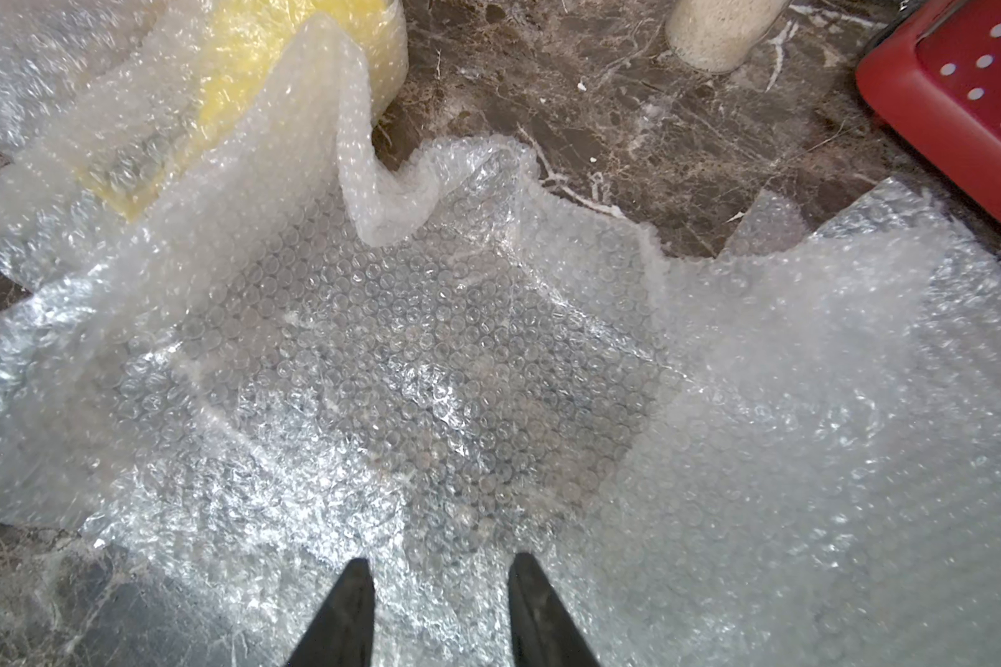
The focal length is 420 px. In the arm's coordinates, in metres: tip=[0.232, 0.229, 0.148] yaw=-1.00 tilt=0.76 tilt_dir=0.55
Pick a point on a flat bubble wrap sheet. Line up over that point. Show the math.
Flat bubble wrap sheet: at (426, 357)
Where the gripper would land: (434, 521)
Offset right in the image ≈ -0.005 m
Offset up in the image ≈ 0.084 m
Image right, in the arm's axes = (cos(yaw), sin(yaw)) = (cos(-1.00), sin(-1.00)) = (0.540, -0.841)
Image up, in the arm's axes = (-sin(yaw), cos(yaw)) = (0.841, 0.540)
Move = offset right × image right + offset up × image up = -0.005 × (0.540, -0.841) + 0.084 × (0.841, 0.540) = (0.068, 0.050) m
Goal = tip + move = (0.232, 0.229) + (0.068, 0.050) = (0.300, 0.279) m
Distance to move = √(0.068² + 0.050²) = 0.084 m
Lined up already (within 0.02 m)? 0.084 ≥ 0.02, so no
